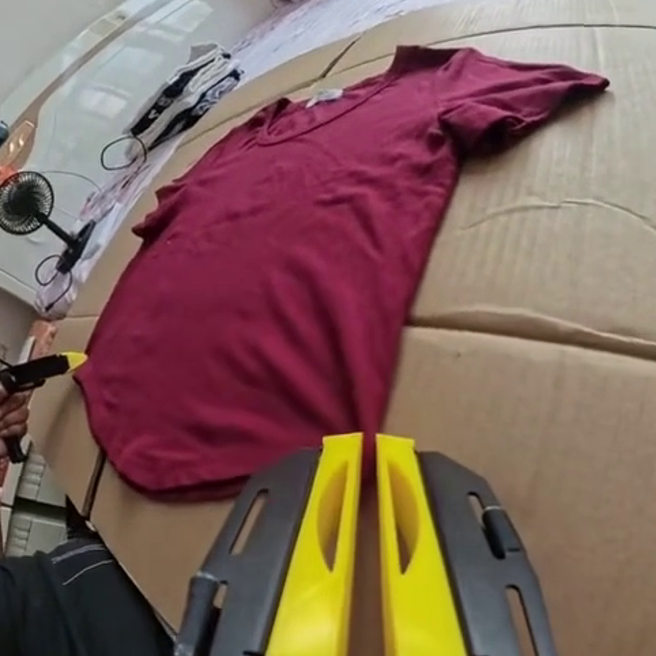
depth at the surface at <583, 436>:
12.5 cm
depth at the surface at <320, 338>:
23.1 cm
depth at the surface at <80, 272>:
79.6 cm
